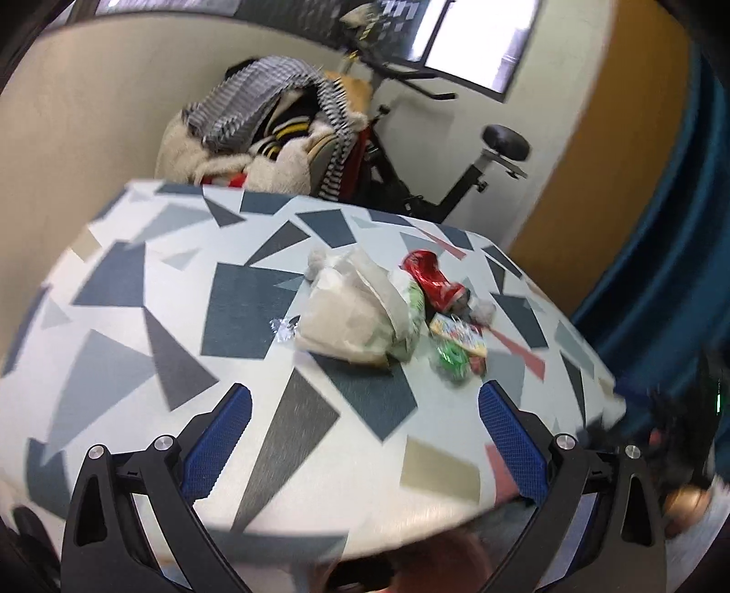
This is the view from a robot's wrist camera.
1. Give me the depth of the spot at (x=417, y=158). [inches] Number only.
49
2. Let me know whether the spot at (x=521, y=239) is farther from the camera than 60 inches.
no
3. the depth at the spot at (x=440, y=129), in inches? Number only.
44
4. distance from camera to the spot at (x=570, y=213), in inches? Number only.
23
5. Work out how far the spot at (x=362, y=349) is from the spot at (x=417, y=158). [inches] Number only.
50
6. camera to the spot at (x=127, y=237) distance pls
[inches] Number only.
12
